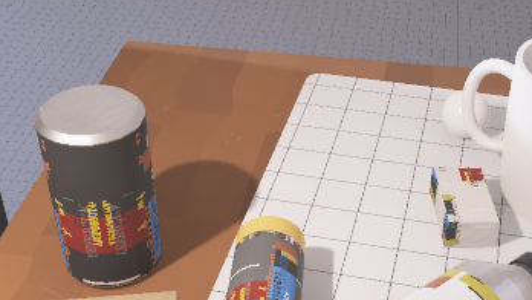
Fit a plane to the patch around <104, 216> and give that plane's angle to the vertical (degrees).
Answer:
~0°
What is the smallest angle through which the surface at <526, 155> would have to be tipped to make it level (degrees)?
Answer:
~87°
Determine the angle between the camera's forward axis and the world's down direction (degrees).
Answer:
~55°
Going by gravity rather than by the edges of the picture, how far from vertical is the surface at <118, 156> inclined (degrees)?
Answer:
~0°
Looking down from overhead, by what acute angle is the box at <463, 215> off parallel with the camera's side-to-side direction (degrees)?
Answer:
~89°
